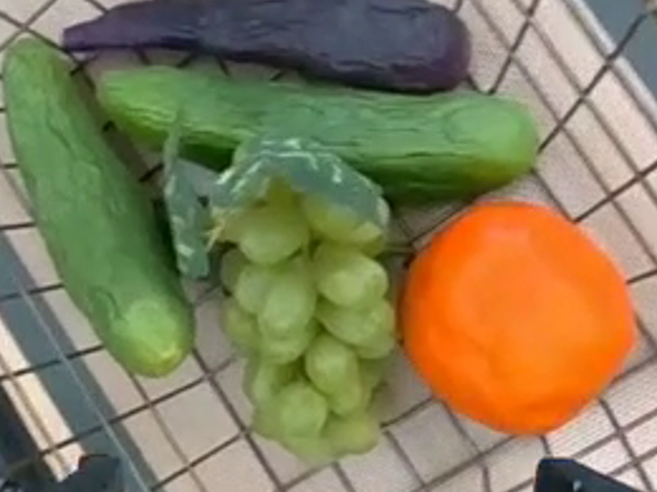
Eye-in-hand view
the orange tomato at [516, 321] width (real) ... 7.1cm
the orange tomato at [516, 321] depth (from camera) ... 24.6cm
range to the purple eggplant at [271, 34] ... 29.3cm
